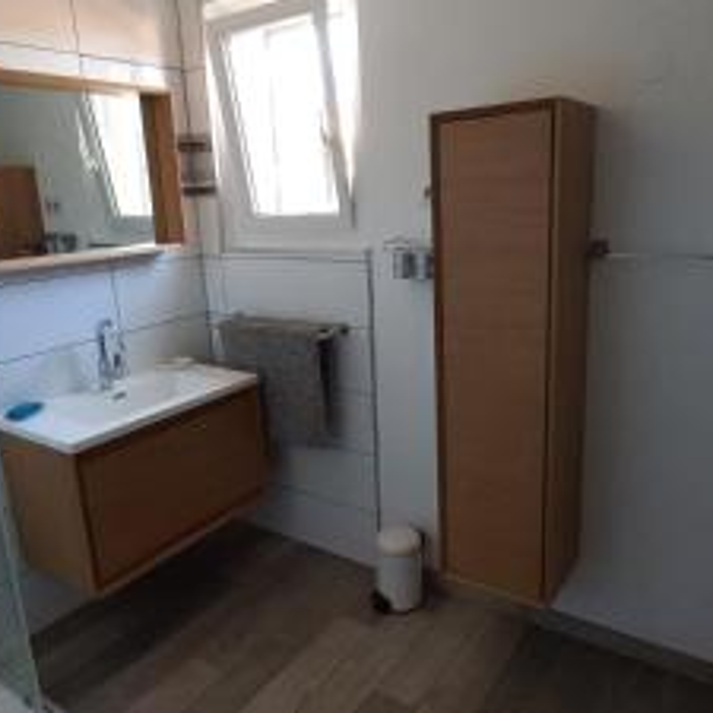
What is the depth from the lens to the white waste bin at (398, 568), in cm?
228.5
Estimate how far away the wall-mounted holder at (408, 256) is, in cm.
209.2
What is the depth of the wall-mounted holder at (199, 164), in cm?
252.3
